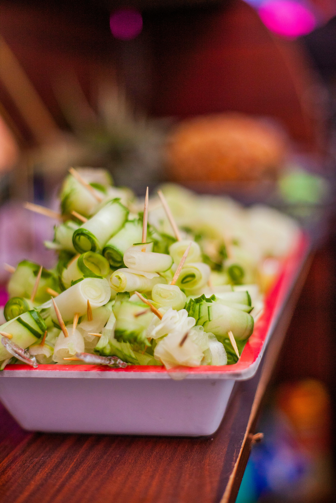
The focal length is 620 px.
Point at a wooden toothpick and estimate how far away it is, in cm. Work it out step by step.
Location: (145, 220)
Edge pixels: (143, 251), (147, 187)
Size in pixels = sqrt((147 - 143)^2 + (251 - 187)^2) = 64 px
True size ≈ 4.3 cm
Depth = focal length * true size / size in pixels = 620 * 4.3 / 64 = 41.7 cm
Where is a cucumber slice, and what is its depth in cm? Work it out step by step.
Location: (100, 227)
Edge pixels: (76, 250), (123, 205)
Size in pixels = sqrt((123 - 76)^2 + (250 - 205)^2) = 65 px
True size ≈ 4.4 cm
Depth = focal length * true size / size in pixels = 620 * 4.4 / 65 = 42.0 cm
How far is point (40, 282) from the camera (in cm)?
44.4
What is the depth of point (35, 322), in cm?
39.1
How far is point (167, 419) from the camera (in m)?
0.384
